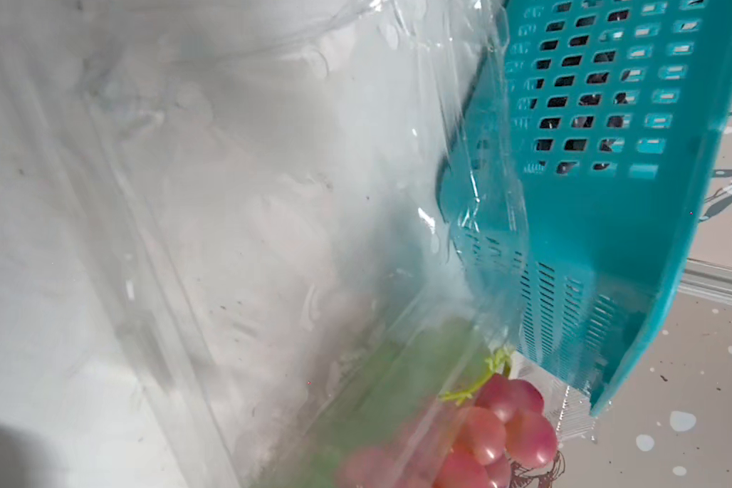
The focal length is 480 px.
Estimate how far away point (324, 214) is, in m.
0.164
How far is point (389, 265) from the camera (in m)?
0.224
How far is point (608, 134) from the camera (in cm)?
19.4
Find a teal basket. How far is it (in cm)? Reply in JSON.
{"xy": [632, 2], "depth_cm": 20.9}
